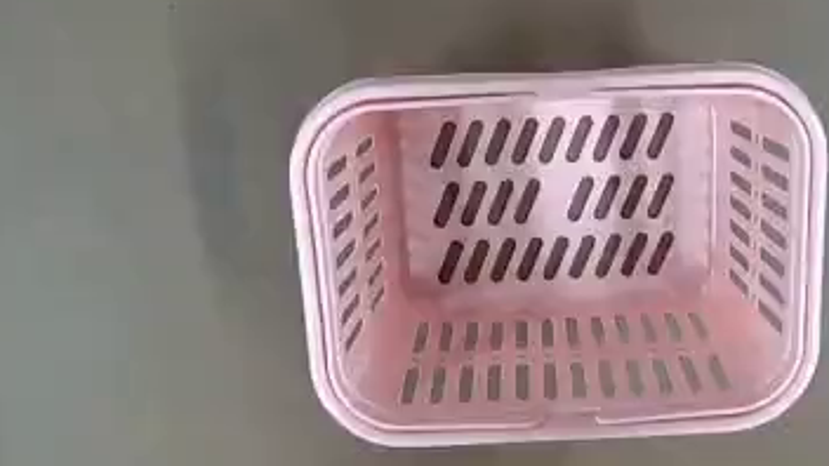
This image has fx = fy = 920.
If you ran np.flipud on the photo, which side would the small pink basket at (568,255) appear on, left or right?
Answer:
right
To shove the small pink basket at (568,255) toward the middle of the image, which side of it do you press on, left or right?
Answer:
right
